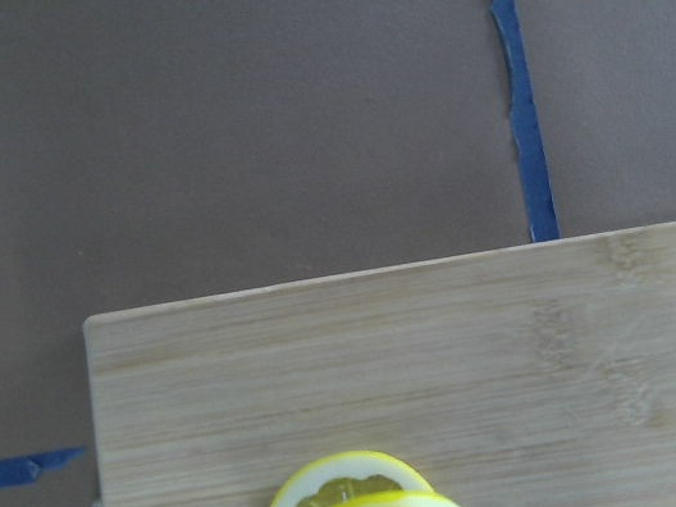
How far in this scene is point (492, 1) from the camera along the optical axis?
9.02 inches

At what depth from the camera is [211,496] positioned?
0.194 meters

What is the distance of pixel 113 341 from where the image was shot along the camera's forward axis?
0.200 metres

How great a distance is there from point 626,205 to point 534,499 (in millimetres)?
110

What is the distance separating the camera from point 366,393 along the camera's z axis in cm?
19.6

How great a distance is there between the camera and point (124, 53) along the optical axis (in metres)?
0.231

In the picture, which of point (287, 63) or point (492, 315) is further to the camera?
point (287, 63)

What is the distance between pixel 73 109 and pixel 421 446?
0.180 metres

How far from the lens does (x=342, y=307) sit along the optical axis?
0.656 feet

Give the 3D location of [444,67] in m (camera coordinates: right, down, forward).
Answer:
(0.041, -0.071, 0.227)

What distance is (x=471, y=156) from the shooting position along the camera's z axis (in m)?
0.223

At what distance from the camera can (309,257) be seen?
0.220m

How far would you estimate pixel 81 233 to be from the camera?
22.3 centimetres

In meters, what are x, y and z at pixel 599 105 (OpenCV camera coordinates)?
(0.098, -0.055, 0.224)

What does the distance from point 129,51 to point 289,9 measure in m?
0.064

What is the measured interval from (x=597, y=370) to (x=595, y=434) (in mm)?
21

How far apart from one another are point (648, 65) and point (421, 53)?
85 mm

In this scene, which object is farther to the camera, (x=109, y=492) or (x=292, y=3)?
(x=292, y=3)

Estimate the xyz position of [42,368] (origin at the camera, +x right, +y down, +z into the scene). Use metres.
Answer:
(-0.110, 0.043, 0.218)

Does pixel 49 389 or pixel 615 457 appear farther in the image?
pixel 49 389
